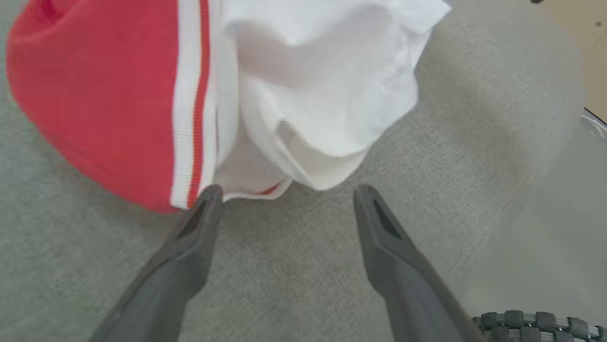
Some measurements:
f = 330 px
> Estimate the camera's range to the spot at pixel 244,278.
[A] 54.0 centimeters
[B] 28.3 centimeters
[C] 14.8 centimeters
C
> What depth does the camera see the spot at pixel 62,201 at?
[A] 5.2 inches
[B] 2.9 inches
A
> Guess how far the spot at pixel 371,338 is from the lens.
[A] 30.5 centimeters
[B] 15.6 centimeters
B
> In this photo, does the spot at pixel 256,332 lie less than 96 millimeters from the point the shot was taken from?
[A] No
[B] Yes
A
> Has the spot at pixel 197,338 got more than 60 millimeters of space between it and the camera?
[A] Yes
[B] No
A
